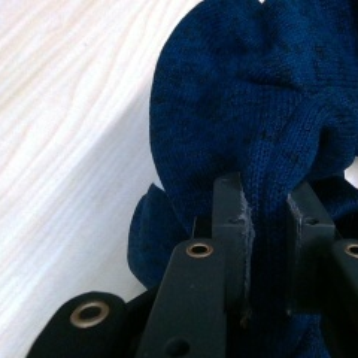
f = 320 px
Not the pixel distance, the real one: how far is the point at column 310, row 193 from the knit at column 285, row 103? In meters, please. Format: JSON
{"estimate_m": 0.028}
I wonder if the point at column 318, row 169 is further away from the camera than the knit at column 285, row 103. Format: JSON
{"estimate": true}
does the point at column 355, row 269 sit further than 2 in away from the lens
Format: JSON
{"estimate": true}
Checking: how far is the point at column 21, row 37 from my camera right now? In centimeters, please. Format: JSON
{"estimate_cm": 31.9}
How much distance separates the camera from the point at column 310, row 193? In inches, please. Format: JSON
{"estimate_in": 3.4}
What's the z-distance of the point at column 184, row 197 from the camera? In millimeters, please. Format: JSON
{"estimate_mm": 120}
